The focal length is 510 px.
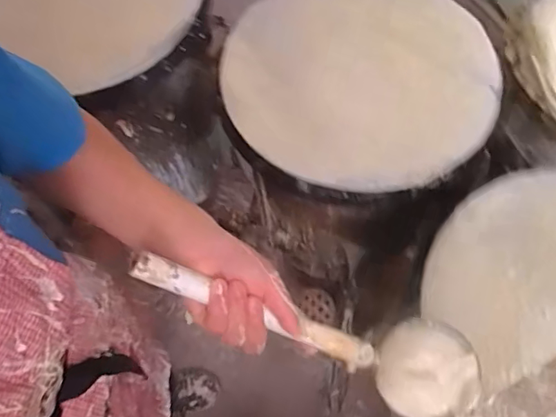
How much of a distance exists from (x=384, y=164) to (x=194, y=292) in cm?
35.9

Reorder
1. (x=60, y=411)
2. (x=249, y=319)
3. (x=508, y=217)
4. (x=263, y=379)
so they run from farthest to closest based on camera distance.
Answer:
(x=263, y=379) → (x=508, y=217) → (x=60, y=411) → (x=249, y=319)

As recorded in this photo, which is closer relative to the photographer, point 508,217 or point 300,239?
point 508,217

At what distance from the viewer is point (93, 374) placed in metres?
0.474

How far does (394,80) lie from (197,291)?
0.442 m

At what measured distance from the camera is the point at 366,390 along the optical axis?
126.9 centimetres

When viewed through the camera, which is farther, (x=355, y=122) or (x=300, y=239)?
(x=300, y=239)

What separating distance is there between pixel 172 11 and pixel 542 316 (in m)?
0.734

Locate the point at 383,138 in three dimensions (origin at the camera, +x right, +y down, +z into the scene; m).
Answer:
(0.138, -0.092, 0.663)

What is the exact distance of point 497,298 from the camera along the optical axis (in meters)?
0.575

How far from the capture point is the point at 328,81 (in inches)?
27.24

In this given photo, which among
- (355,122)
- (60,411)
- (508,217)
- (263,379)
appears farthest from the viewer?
(263,379)

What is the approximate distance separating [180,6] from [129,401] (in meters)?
0.637

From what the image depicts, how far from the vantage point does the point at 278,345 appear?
51.32 inches

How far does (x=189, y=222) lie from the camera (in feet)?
1.328

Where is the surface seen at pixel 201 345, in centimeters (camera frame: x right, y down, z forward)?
(-19.6, 35.4, 130.7)

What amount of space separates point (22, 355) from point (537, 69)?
75.7 centimetres

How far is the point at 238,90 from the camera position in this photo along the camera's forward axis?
724mm

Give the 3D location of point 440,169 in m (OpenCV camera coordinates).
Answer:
(0.207, -0.049, 0.644)

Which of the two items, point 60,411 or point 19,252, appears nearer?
point 19,252

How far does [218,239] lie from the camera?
1.315 feet

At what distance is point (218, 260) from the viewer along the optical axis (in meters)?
0.396

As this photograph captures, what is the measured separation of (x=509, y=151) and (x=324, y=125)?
1.302 ft
